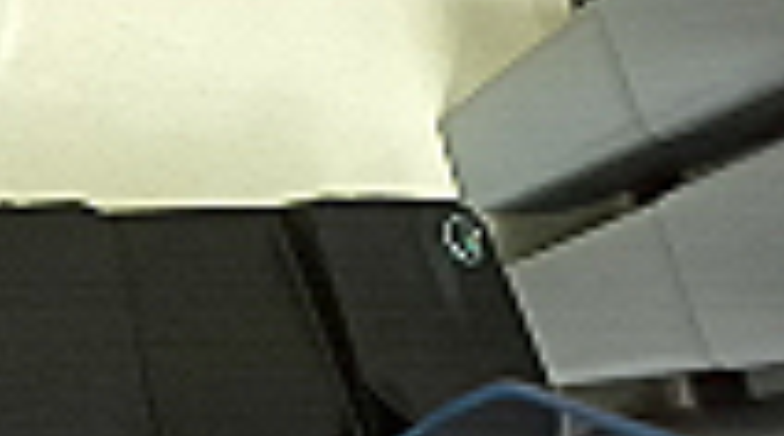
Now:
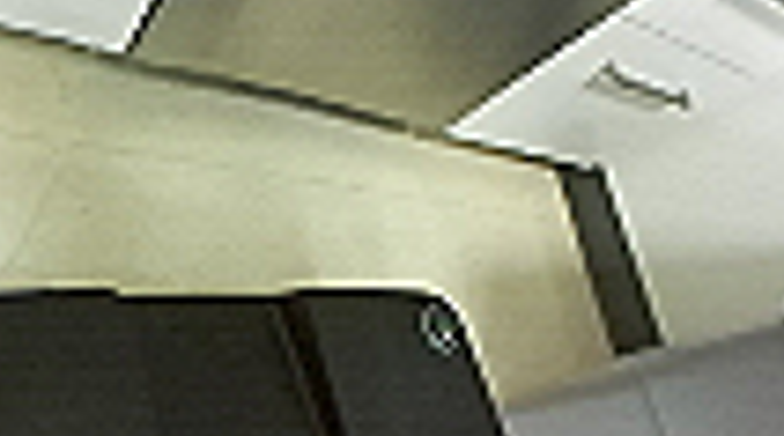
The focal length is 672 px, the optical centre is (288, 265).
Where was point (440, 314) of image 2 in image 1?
[463, 223]
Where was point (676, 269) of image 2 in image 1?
hidden
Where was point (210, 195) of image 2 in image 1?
[212, 103]
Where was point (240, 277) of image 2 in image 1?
[247, 192]
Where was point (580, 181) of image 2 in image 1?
hidden
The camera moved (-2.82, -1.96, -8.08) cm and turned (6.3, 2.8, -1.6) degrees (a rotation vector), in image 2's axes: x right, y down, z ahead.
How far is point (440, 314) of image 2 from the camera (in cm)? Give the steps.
In image 1: (463, 223)
Lens distortion: small
Without the rotation = (463, 223) rotated by (-6.3, -2.8, 1.6) degrees = (428, 301)
Disparity in y = 301 - 314 = -13 px
Pixels from centre = 301 - 265 = 36 px
Depth = (focal length * move down - pixels from centre * move ahead) / disparity = (672 * (-1.96) - 36 * (-8.08)) / (-13) = (-1317.12 - (-290.88)) / (-13) = -1026.24 / (-13) = 78.9 cm
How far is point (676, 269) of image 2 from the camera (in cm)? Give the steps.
In image 1: hidden, so can't triangulate
Depth by eye: about 137.2 cm
